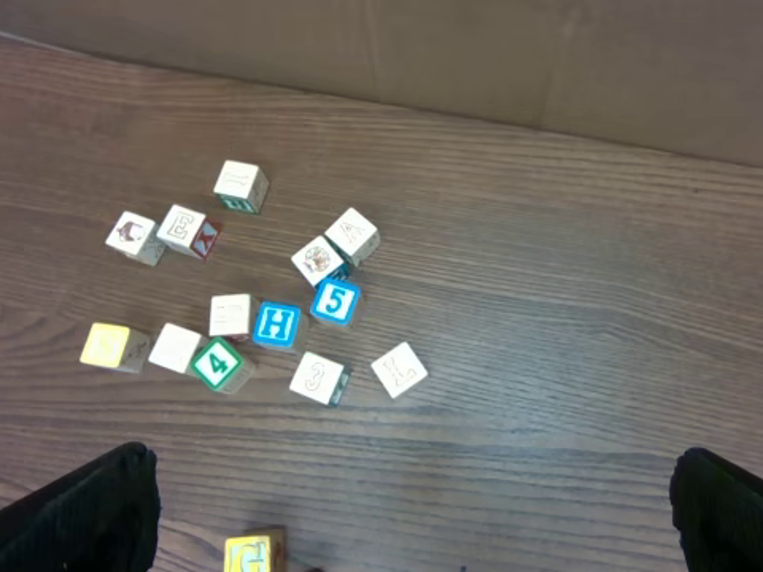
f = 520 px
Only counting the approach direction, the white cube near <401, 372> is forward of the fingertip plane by 23.3 cm.
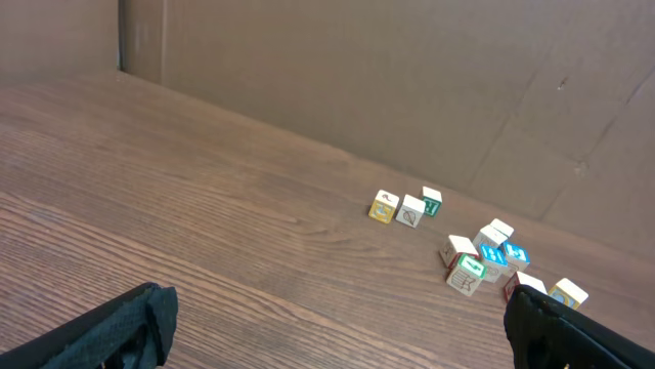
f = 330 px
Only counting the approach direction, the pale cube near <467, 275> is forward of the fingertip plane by 21.9 cm.
